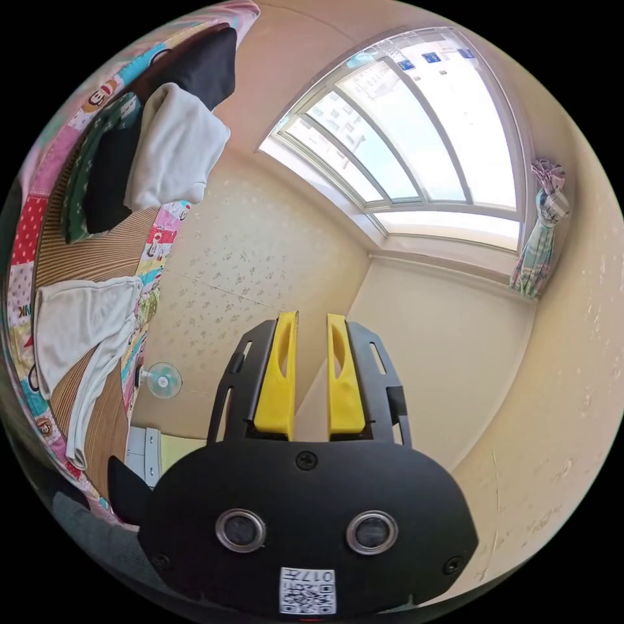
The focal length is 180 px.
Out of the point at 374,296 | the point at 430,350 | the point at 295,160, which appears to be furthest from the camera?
the point at 374,296

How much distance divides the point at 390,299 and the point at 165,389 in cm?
365.8

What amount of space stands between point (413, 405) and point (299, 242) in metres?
2.963

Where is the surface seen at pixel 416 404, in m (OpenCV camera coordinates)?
(1.477, 1.281, 2.264)

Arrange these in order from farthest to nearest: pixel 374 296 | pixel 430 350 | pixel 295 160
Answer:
pixel 374 296 > pixel 430 350 > pixel 295 160

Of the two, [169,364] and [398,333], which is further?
[398,333]

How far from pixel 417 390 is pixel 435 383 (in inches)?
11.45

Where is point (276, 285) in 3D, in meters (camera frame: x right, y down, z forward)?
(-0.586, -0.462, 2.619)

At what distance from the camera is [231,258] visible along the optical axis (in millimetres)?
2133

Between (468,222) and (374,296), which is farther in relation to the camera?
(374,296)

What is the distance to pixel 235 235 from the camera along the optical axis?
6.757 ft

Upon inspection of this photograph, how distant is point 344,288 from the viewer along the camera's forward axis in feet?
11.205

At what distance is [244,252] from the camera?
2.198m

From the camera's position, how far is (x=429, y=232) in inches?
94.41

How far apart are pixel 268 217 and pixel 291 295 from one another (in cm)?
120.4

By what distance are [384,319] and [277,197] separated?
2578 mm

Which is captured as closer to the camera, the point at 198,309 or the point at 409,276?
the point at 198,309

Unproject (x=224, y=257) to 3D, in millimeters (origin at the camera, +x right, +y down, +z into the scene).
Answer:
(-1163, -760, 2074)

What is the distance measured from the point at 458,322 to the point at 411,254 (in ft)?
4.271

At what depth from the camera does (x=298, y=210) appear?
94.83 inches

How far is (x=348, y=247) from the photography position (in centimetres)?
313.5

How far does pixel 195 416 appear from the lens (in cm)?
240.7

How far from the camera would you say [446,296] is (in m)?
2.362
